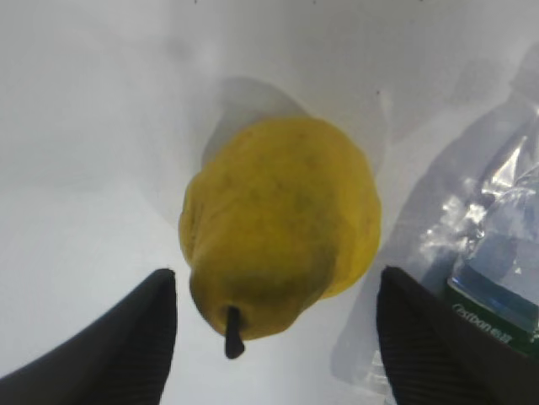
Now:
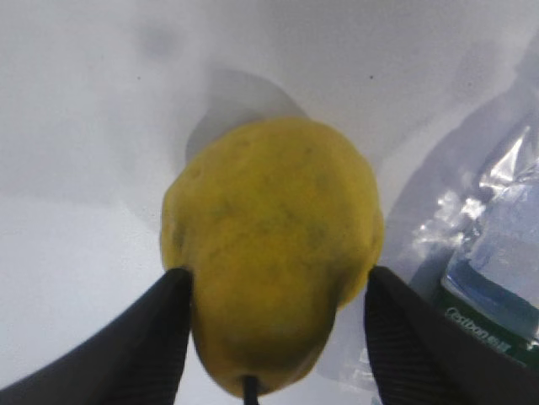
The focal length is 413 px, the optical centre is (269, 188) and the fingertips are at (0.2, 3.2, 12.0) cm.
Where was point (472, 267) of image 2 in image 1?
[475, 266]
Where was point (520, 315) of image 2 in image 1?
[521, 309]
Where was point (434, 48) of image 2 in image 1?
[436, 64]
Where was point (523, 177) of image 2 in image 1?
[521, 181]
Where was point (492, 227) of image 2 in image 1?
[493, 228]
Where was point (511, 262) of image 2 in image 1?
[512, 261]
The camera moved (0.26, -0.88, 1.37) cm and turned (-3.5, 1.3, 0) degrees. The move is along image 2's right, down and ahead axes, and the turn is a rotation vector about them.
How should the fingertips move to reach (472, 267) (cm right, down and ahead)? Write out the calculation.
Match in image 1: (475, 266)
Lens distortion: small
With the camera's turn undone = (475, 266) rotated by (3.5, -1.3, 0) degrees = (462, 239)
Disparity in y = 239 - 267 = -28 px
Pixels from centre = 239 - 188 = 51 px
Depth = (focal length · move down - pixels from centre · move ahead) / disparity = (413 · (-0.88) - 51 · 1.37) / (-28) = (-363.44 - 69.87) / (-28) = -433.31 / (-28) = 15.5 cm
Right of the camera = (x - centre x) · depth / focal length = (472 - 269) · 15.5 / 413 = 7.6 cm
Down from the camera = (y - centre y) · depth / focal length = (267 - 188) · 15.5 / 413 = 3.0 cm
Offset = (right, down, depth) - fingertips = (7.6, 3.0, 15.5) - (0.2, 3.2, 12.0) = (7.4, -0.2, 3.5) cm
Between the fingers? no
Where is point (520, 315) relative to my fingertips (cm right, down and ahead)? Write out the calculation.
Match in image 1: (521, 309)
Lens distortion: small
With the camera's turn undone = (521, 309) rotated by (3.5, -1.3, 0) degrees = (505, 281)
Disparity in y = 281 - 315 = -34 px
Pixels from centre = 281 - 188 = 93 px
Depth = (focal length · move down - pixels from centre · move ahead) / disparity = (413 · (-0.88) - 93 · 1.37) / (-34) = (-363.44 - 127.41) / (-34) = -490.85 / (-34) = 14.4 cm
Right of the camera ≈ 8.6 cm
Down from the camera ≈ 4.4 cm
Offset = (right, down, depth) - fingertips = (8.6, 4.4, 14.4) - (0.2, 3.2, 12.0) = (8.4, 1.2, 2.4) cm
Between the fingers? no
